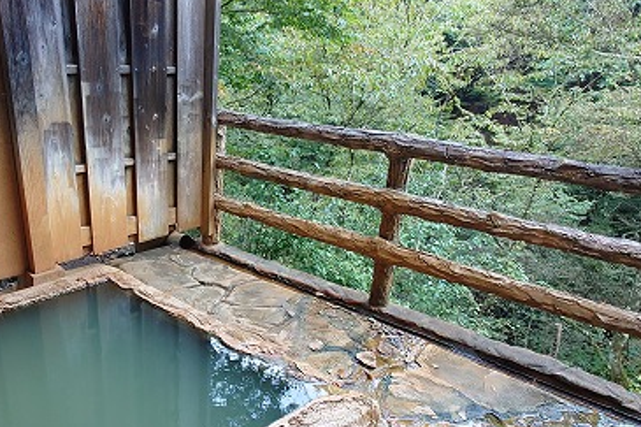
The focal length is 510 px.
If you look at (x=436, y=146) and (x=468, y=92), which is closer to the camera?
(x=436, y=146)

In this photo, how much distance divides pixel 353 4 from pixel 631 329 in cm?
531

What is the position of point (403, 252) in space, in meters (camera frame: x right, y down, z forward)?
(0.48, 0.25, 3.24)

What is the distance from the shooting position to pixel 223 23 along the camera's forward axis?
6299 mm

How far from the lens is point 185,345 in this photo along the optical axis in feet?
9.00

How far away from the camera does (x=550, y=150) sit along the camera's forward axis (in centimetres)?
828

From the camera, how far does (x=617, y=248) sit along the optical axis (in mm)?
2726

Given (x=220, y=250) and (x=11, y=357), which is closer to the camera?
(x=11, y=357)

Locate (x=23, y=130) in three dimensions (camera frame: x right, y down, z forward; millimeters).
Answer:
(-1775, -499, 2799)

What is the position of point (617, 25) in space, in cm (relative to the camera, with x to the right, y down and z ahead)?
(348, -224, 710)

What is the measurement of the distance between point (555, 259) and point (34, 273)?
25.1 feet

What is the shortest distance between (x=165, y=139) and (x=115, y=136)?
432 millimetres

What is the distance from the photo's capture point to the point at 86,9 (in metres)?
2.97

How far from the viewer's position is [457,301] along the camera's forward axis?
6621 mm

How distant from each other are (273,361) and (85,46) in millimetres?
2220

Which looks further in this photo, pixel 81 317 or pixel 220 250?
pixel 220 250

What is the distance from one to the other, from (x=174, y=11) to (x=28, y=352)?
243cm

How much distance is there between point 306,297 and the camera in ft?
11.4

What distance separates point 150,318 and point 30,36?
1.80 metres

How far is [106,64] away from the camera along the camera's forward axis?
3.14 meters

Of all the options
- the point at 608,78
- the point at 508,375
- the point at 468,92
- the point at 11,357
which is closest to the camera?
the point at 11,357

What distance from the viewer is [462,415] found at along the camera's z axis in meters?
2.50

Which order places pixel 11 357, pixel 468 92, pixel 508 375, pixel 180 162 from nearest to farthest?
pixel 11 357, pixel 508 375, pixel 180 162, pixel 468 92
